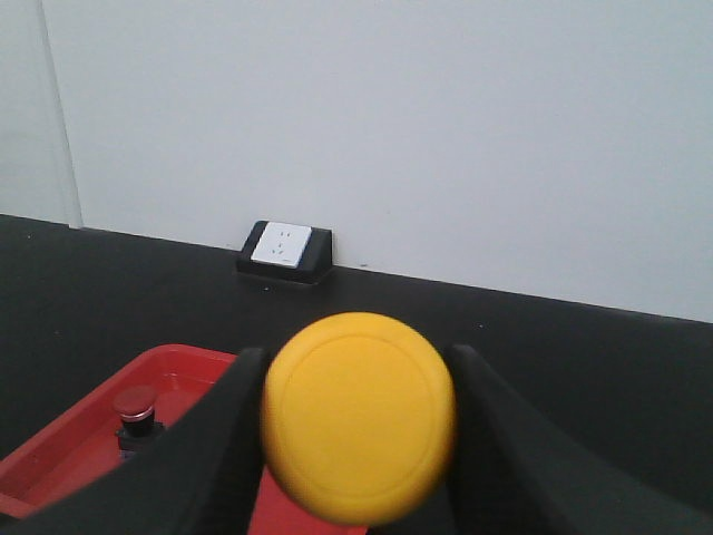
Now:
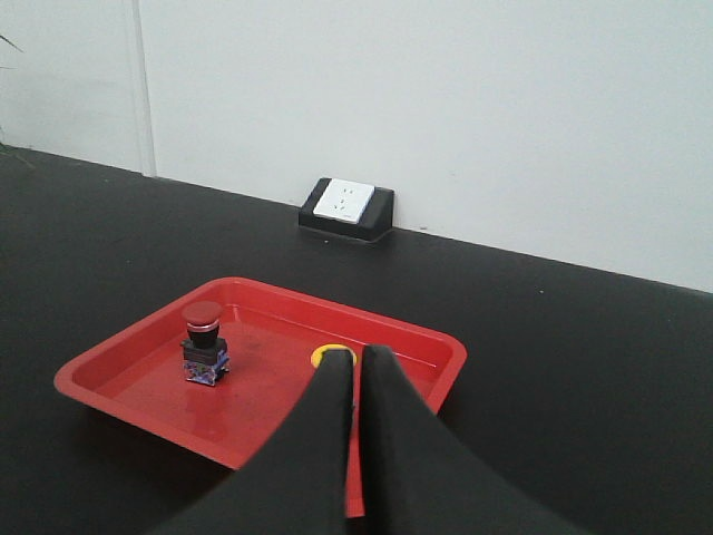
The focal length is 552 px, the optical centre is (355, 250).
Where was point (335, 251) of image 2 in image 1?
[276, 299]
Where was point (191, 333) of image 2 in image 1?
[125, 423]
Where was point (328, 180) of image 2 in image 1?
[264, 223]
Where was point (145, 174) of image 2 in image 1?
[71, 225]
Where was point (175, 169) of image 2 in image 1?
[103, 219]
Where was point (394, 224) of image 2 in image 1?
[335, 263]
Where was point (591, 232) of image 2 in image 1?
[523, 261]
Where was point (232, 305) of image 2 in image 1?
[170, 375]
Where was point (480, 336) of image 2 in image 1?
hidden
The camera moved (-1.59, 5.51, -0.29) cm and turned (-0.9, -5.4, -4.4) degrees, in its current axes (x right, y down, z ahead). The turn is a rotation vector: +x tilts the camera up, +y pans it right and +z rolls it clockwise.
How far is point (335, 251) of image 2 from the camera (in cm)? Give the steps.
In image 1: (276, 299)
Lens distortion: small
Without the rotation = (276, 299) rotated by (0.9, 5.4, 4.4) degrees = (325, 286)
Disparity in y = 286 − 251 = 35 px
Pixels from centre = 286 − 250 = 36 px
Depth = (focal length × move down − pixels from centre × move ahead) / disparity = (552 × 5.51 − 36 × (-0.29)) / 35 = (3041.52 − (-10.44)) / 35 = 3051.96 / 35 = 87.2 cm
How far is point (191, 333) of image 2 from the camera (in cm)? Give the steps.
In image 1: (125, 423)
Lens distortion: small
Without the rotation = (125, 423) rotated by (0.9, 5.4, 4.4) degrees = (173, 392)
Disparity in y = 392 − 333 = 59 px
Pixels from centre = 392 − 250 = 142 px
Depth = (focal length × move down − pixels from centre × move ahead) / disparity = (552 × 5.51 − 142 × (-0.29)) / 59 = (3041.52 − (-41.18)) / 59 = 3082.7 / 59 = 52.2 cm
